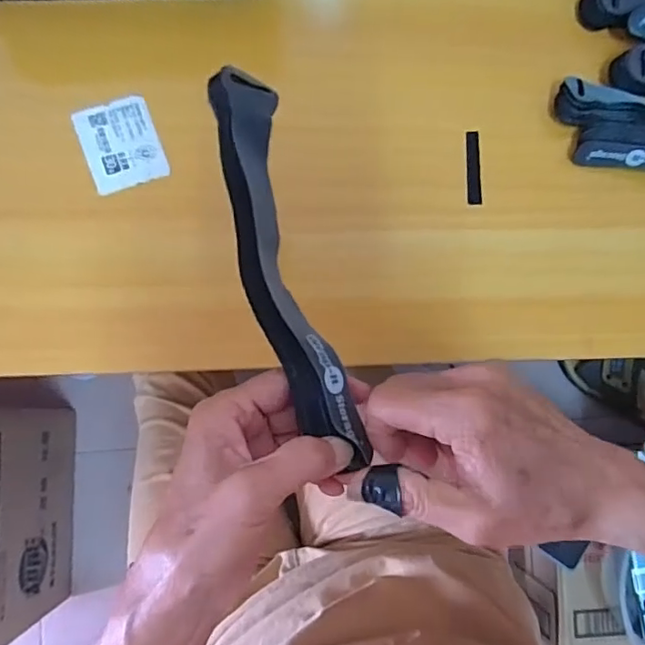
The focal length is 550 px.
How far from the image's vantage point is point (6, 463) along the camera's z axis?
665mm

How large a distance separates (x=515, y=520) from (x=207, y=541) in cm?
12.4

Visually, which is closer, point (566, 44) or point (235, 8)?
point (566, 44)

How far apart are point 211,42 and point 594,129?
1.070 ft

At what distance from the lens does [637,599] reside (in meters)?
0.618

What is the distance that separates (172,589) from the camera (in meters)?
0.210

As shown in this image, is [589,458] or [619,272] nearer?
[589,458]

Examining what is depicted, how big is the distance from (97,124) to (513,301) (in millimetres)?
312

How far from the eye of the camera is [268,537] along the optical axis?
19.44 inches

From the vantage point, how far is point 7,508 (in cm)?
66.3

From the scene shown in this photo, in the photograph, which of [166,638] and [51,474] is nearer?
[166,638]

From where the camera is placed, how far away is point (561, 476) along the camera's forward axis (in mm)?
213

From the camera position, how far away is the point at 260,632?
0.378 meters

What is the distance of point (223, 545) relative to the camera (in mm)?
210

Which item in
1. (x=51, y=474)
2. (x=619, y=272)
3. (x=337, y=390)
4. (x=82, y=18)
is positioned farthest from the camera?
(x=51, y=474)

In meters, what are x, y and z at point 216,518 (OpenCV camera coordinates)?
(-0.041, 0.078, 0.212)

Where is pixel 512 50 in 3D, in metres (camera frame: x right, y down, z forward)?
(0.150, -0.207, 0.433)

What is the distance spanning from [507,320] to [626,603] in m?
0.490

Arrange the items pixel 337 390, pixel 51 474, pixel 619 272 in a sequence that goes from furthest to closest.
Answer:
pixel 51 474 > pixel 619 272 > pixel 337 390

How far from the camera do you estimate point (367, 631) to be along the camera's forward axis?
33.5 centimetres

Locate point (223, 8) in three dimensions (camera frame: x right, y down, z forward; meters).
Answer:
(-0.079, -0.259, 0.495)

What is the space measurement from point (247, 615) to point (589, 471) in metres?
0.296

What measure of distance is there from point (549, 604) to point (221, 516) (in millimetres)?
647
